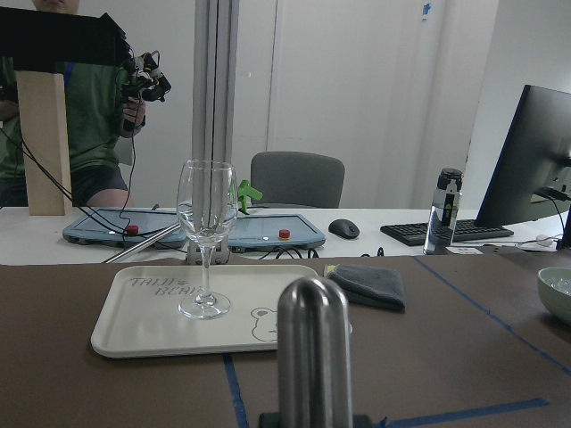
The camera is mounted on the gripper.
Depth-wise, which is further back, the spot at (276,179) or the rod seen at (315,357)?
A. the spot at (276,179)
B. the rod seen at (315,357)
A.
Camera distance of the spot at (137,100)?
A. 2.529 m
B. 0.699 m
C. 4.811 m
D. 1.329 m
D.
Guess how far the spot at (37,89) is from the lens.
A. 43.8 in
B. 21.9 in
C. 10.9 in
A.
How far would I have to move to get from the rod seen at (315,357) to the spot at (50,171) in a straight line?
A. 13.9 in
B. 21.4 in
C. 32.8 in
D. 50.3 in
D.
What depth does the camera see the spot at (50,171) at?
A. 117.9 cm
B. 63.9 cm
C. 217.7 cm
A.
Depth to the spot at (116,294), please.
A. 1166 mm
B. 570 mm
B.
